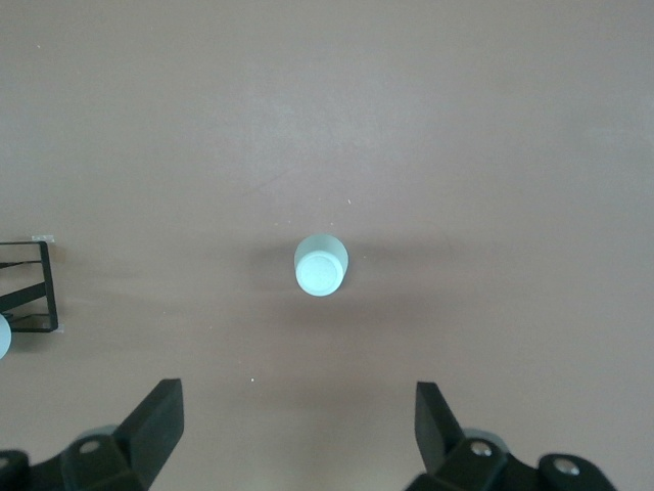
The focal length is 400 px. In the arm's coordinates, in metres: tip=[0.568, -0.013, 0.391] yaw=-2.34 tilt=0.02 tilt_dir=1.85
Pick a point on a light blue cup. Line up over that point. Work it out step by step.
Light blue cup: pixel (321, 255)
Spot straight below the gripper: (321, 262)
Error right in the picture ≈ 0.000 m
Error up in the picture ≈ 0.007 m
Picture right, in the arm's axes = (cos(yaw), sin(yaw)) = (cos(-2.34), sin(-2.34)) = (-0.696, -0.718)
Picture up, in the arm's axes = (-sin(yaw), cos(yaw)) = (0.718, -0.696)
Move = error right * picture right + error up * picture up = 0.000 * (-0.696, -0.718) + 0.007 * (0.718, -0.696) = (0.005, -0.005) m
New position = tip + move = (0.568, -0.013) + (0.005, -0.005) = (0.573, -0.018) m
Distance to move = sqrt(0.005^2 + (-0.005)^2) = 0.007 m
Lined up already (within 0.02 m)? 0.007 < 0.02, so yes
